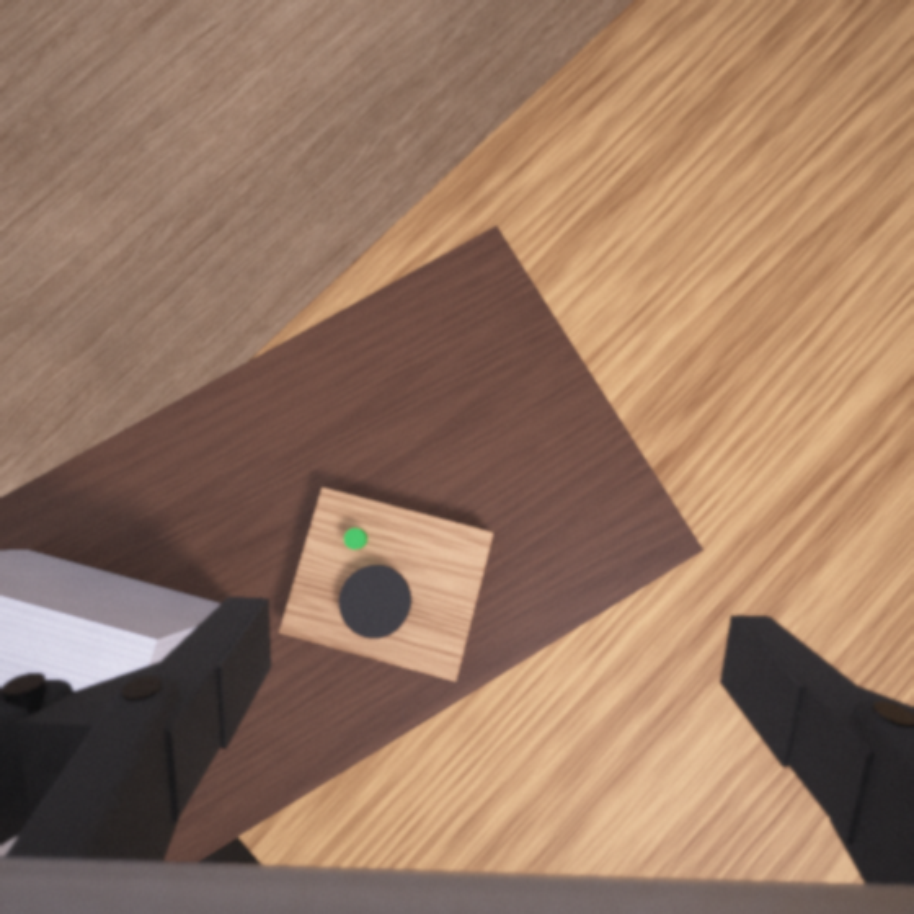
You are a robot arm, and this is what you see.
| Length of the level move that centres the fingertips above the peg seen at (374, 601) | 6.2 cm |
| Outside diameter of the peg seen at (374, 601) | 4.4 cm |
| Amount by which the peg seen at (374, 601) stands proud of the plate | 0.9 cm |
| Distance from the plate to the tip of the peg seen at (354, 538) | 1.1 cm |
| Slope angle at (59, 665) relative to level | 0° |
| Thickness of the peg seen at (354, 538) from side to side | 1.3 cm |
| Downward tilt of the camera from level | 82° |
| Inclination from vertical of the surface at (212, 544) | 90° |
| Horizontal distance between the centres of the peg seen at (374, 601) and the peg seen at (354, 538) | 4.0 cm |
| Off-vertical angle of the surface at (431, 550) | 90° |
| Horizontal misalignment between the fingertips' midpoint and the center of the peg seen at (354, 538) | 7.3 cm |
